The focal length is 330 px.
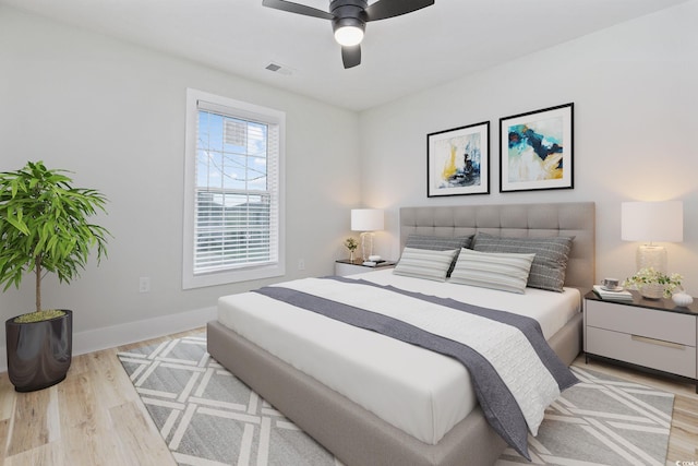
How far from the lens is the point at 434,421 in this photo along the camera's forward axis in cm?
122

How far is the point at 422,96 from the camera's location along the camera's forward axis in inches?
161

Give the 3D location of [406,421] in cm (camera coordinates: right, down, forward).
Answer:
(22, 72, 127)

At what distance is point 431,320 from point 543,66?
276cm

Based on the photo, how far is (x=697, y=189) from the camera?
7.97 feet

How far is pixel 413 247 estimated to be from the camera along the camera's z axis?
3.65 meters

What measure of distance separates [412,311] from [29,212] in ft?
8.23

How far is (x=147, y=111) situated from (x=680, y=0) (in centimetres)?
438

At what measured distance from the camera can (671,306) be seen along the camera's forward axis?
2.21 metres

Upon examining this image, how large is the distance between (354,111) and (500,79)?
6.84 feet

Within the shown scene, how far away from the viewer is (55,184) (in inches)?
87.7

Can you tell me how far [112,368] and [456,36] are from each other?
3853 millimetres

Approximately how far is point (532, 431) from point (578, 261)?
6.56ft

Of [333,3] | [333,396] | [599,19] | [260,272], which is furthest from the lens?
[260,272]

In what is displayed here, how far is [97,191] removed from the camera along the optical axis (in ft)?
8.98

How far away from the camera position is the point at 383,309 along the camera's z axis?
2098 mm

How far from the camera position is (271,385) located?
1.91m

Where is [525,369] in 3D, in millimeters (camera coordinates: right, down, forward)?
(841, 651, 1594)

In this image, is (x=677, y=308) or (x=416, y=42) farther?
(x=416, y=42)

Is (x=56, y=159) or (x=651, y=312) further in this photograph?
(x=56, y=159)

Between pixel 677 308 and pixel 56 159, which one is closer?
pixel 677 308

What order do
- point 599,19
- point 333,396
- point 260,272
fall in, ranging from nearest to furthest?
point 333,396, point 599,19, point 260,272

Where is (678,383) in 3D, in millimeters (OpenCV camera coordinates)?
(2190, 999, 2217)
